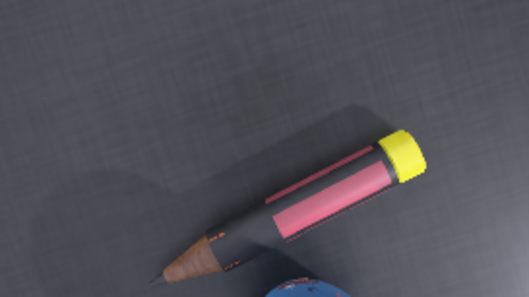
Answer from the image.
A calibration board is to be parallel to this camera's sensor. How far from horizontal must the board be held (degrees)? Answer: 6°
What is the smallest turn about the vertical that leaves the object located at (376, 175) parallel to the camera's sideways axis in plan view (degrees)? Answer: 27°
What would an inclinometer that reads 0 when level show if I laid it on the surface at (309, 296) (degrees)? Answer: 86°
